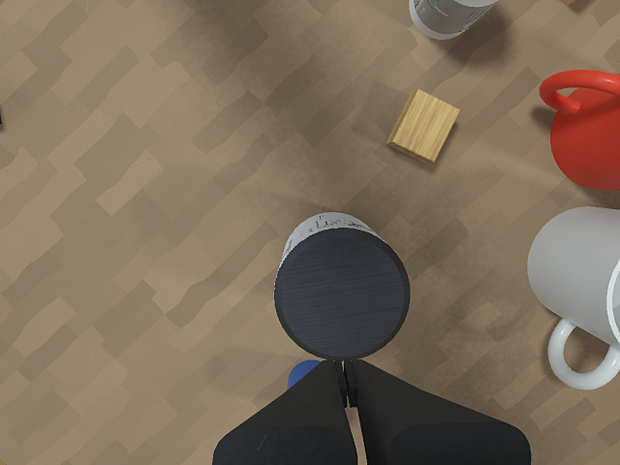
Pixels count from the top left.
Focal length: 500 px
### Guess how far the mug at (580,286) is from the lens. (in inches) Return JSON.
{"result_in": 12.0}

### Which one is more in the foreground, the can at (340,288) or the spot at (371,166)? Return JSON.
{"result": "can at (340,288)"}

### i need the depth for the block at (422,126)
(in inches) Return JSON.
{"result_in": 13.2}

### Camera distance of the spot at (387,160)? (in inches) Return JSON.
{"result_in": 14.5}

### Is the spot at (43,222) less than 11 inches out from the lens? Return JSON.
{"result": false}

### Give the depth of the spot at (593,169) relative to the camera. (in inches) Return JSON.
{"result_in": 12.9}

